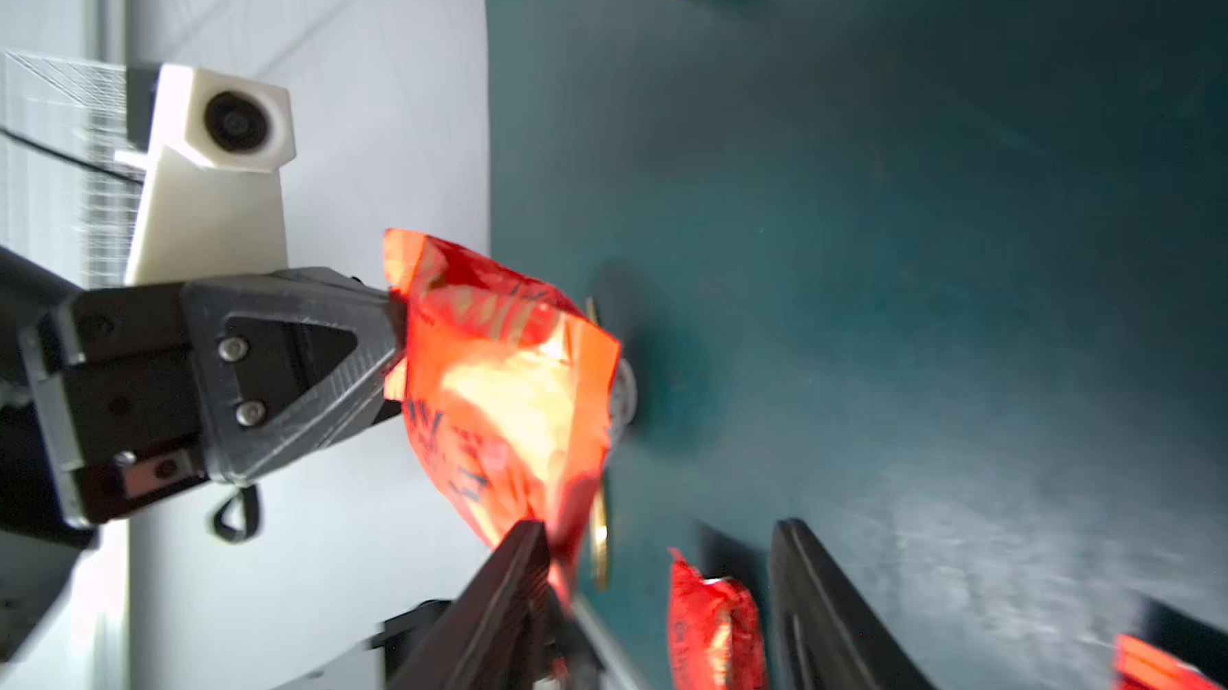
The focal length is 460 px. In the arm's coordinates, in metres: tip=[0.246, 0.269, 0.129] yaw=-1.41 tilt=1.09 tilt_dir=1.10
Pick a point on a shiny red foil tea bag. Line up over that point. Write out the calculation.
Shiny red foil tea bag: at (502, 384)
Spot straight below the gripper: (936, 467)
Gap right in the image ≈ -0.018 m
Gap up in the image ≈ 0.031 m
Image right, in the arm's axes = (cos(yaw), sin(yaw)) = (cos(-1.41), sin(-1.41)) = (0.160, -0.987)
Image up, in the arm's axes = (-sin(yaw), cos(yaw)) = (0.987, 0.160)
Move = gap right × image right + gap up × image up = -0.018 × (0.160, -0.987) + 0.031 × (0.987, 0.160) = (0.028, 0.023) m
New position = tip + move = (0.246, 0.269) + (0.028, 0.023) = (0.274, 0.292) m
Length of the move = √(0.028² + 0.023²) = 0.036 m
Lined up before moving (within 0.02 m)? 0.036 ≥ 0.02, so no
